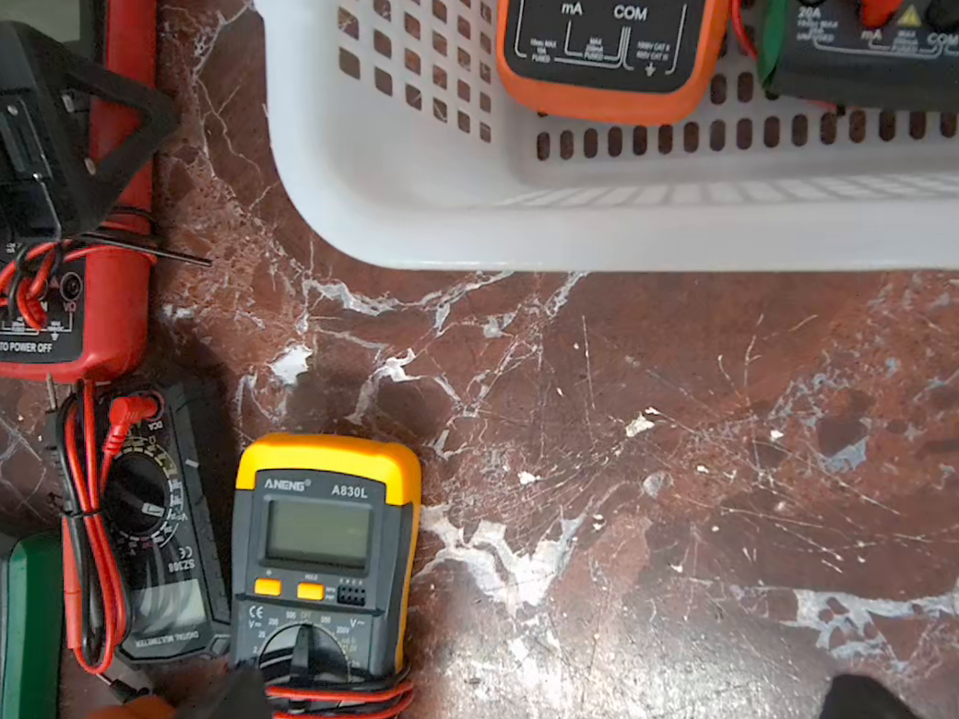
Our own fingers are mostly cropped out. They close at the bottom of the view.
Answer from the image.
lateral and vertical end effector move to the white perforated basket at (x=402, y=201):
Left by 39 mm, up by 45 mm
distance from fingertips to the multimeter at (x=115, y=28):
309 mm
the white perforated basket at (x=402, y=201) camera distance:
169 mm
